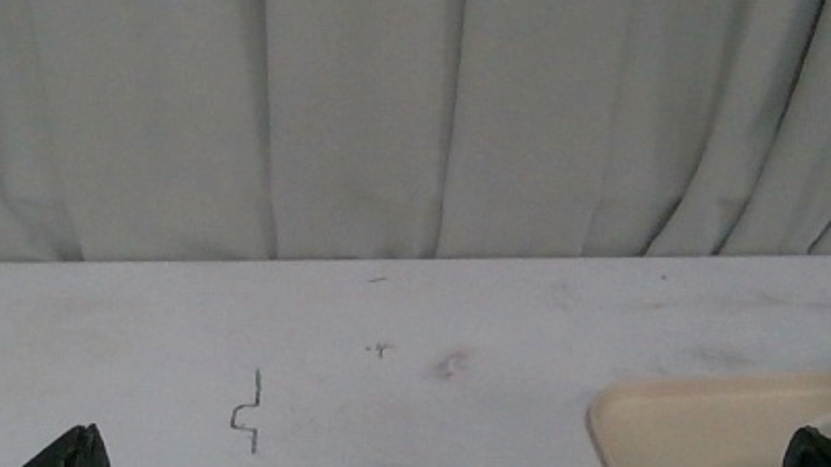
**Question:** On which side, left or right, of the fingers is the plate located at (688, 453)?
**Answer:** Right

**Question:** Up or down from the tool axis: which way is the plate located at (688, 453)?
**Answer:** Down

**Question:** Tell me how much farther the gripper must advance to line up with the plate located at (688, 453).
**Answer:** 25.8 centimetres

